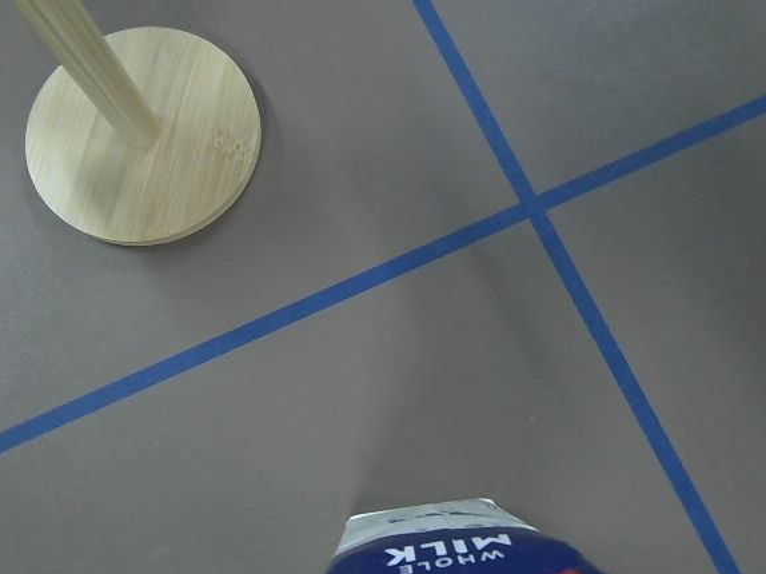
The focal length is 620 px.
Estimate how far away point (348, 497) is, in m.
0.313
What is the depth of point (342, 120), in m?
0.354
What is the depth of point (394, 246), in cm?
33.9
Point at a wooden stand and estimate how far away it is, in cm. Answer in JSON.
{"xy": [144, 135], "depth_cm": 32.7}
